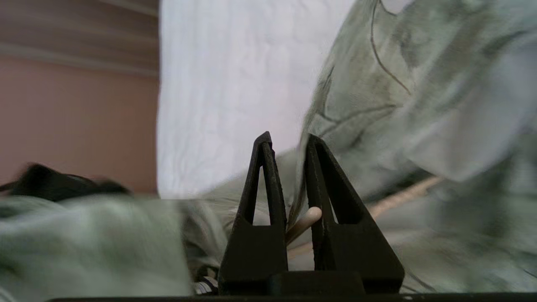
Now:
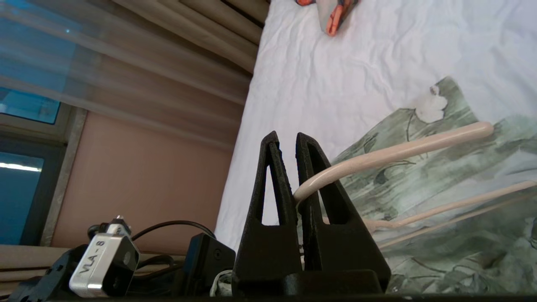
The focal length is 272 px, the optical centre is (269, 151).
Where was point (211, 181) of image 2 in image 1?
[153, 118]
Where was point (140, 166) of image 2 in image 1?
[56, 112]
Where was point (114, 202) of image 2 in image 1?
[36, 159]
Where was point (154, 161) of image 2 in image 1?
[72, 103]
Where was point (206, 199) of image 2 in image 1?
[152, 138]
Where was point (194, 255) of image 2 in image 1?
moved
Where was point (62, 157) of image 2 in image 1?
out of view
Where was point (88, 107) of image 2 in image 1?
out of view
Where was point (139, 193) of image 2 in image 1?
[66, 144]
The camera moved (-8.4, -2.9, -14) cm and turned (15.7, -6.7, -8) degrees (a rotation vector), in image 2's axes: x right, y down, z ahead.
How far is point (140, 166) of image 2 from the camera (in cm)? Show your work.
Match in image 1: (56, 112)
Lens distortion: small
Without the rotation = (56, 112) rotated by (-15.7, 6.7, 8) degrees = (107, 162)
Shift in x = 107 - 140 = -33 px
Pixels from centre = 107 - 269 = -162 px
Depth = (focal length * move right - pixels from centre * move ahead) / shift = (272 * (-8.4) - (-162) * (-14)) / (-33) = (-2284.8 - 2268) / (-33) = -4552.8 / (-33) = 138.0 cm
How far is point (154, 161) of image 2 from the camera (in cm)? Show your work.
Match in image 1: (72, 103)
Lens distortion: small
Without the rotation = (72, 103) rotated by (-15.7, 6.7, 8) degrees = (123, 156)
Shift in x = 123 - 154 = -31 px
Pixels from centre = 123 - 269 = -146 px
Depth = (focal length * move right - pixels from centre * move ahead) / shift = (272 * (-8.4) - (-146) * (-14)) / (-31) = (-2284.8 - 2044) / (-31) = -4328.8 / (-31) = 139.6 cm
